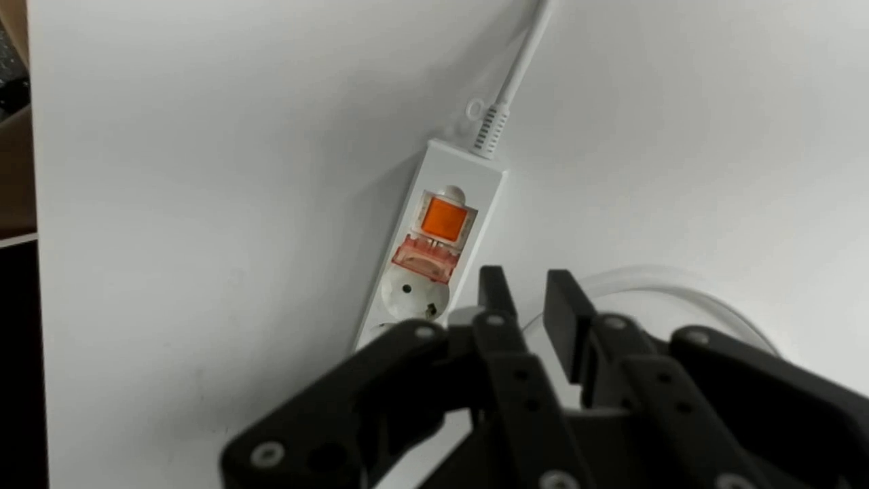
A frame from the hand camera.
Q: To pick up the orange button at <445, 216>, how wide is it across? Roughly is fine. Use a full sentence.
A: The orange button at <445, 216> has a width of 0.02 metres.
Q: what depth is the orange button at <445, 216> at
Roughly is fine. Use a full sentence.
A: The orange button at <445, 216> has a depth from the camera of 0.29 metres.
